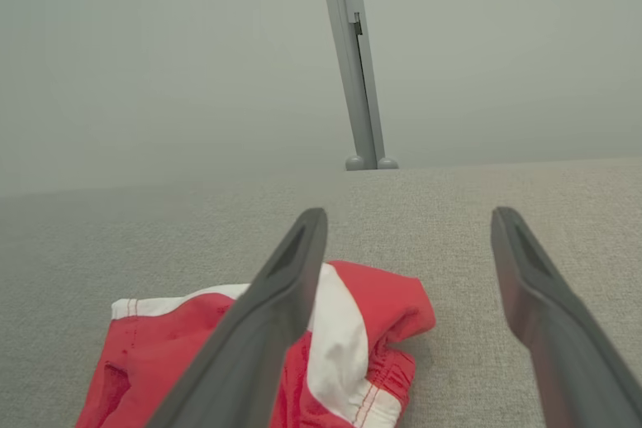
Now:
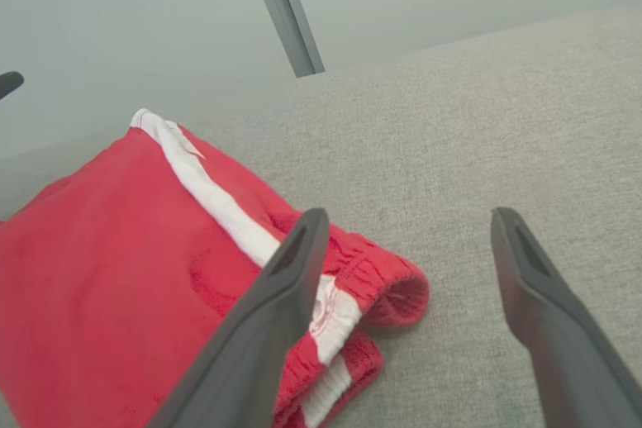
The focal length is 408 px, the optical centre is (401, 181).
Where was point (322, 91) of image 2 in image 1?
[394, 202]
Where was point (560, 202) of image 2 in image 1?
hidden
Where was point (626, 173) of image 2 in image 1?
out of view
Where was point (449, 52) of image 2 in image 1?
[517, 183]
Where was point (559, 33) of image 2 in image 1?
[628, 186]
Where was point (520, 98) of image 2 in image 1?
[590, 263]
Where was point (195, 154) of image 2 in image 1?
hidden
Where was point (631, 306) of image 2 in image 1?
out of view
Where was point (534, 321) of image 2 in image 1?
on the gripper
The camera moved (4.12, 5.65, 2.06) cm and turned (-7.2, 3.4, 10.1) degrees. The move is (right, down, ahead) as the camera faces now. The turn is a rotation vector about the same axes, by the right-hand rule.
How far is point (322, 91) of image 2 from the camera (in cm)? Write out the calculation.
Same point in image 1: (394, 202)
Lens distortion: small
Without the rotation = (394, 202) rotated by (7.2, -3.4, -10.1) degrees = (369, 154)
Parallax in y = 154 - 91 = 63 px
Pixels from centre = 154 - 181 = -27 px
Depth = (focal length * move down - pixels from centre * move ahead) / parallax = (408 * 5.65 - (-27) * 2.06) / 63 = (2305.2 - (-55.62)) / 63 = 2360.82 / 63 = 37.5 cm
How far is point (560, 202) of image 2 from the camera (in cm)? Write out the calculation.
Same point in image 1: hidden, so can't triangulate
Depth by eye ≈ 20.2 cm
